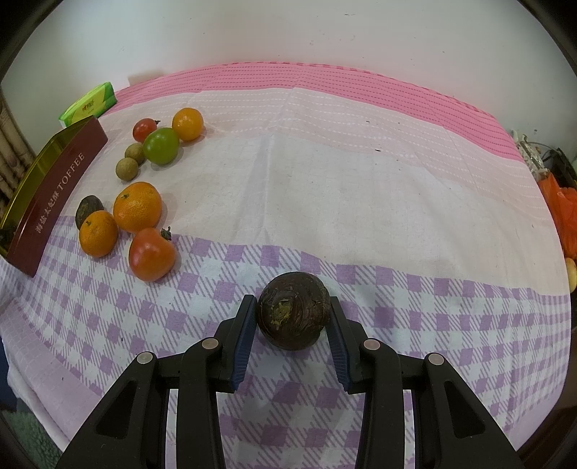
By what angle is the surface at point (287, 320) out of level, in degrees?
About 24 deg.
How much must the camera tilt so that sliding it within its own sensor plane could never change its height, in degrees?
About 30 deg.
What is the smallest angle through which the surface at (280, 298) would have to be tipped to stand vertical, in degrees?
About 69 deg.
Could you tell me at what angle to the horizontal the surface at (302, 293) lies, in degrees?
About 10 deg.
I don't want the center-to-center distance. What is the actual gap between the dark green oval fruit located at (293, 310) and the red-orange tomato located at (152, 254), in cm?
About 6.0 cm.
